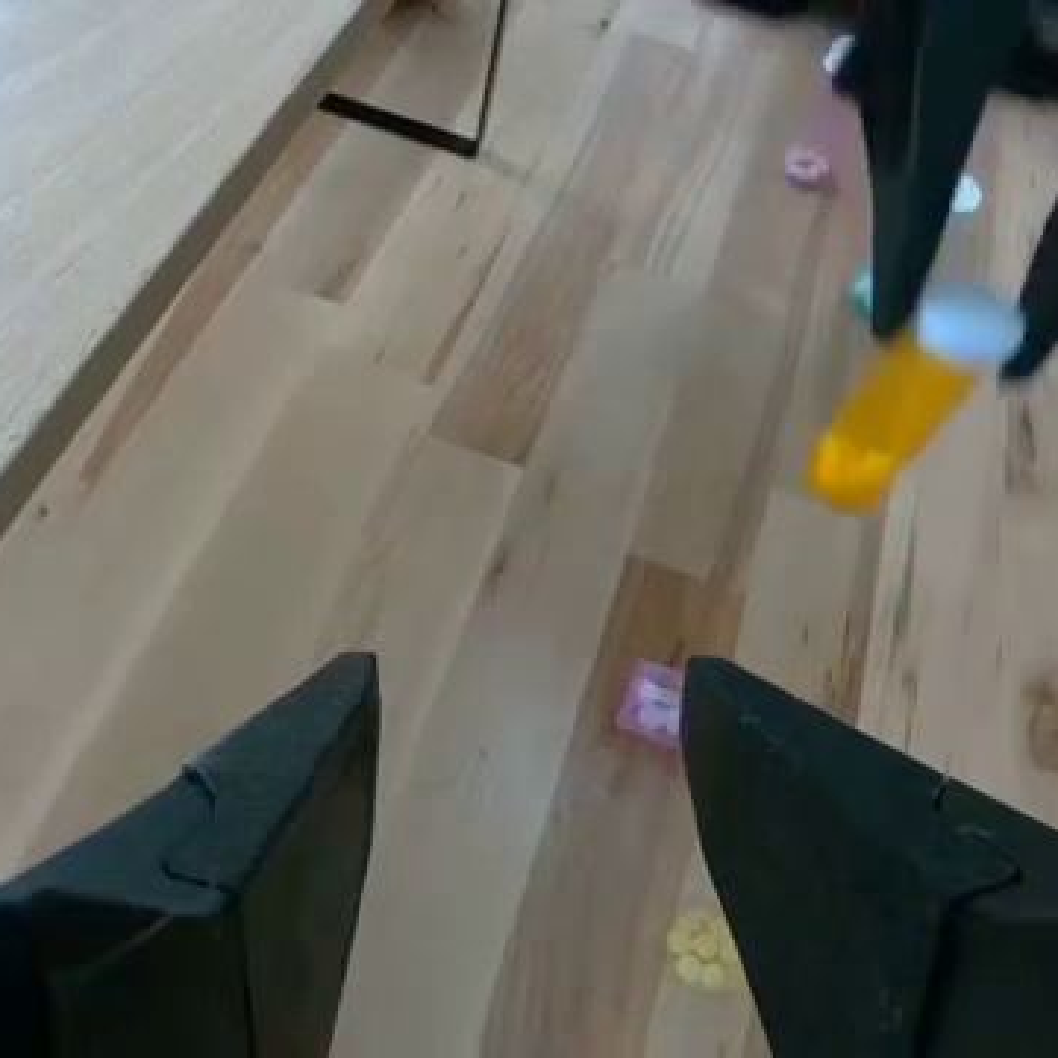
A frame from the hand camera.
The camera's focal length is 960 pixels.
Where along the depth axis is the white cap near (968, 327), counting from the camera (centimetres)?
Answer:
The depth at the white cap near (968, 327) is 22.7 centimetres.
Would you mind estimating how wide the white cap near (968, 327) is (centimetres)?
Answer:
From the image, the width of the white cap near (968, 327) is estimated at 2.5 centimetres.
